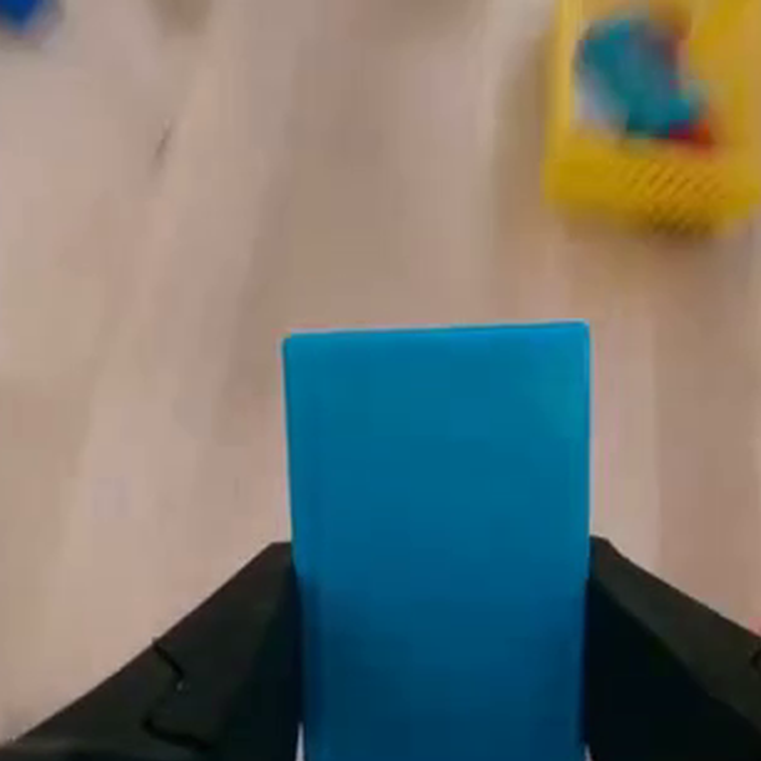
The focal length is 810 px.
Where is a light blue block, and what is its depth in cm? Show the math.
Location: (438, 414)
Edge pixels: (299, 578), (585, 578)
Size in pixels = 585 − 299 = 286 px
True size ≈ 3.3 cm
Depth = focal length × true size / size in pixels = 810 × 3.3 / 286 = 9.3 cm
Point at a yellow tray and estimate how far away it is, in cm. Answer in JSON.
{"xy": [672, 185], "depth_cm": 35.5}
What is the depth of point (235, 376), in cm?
32.3
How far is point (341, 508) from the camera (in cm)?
9.4
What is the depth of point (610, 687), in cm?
8.6
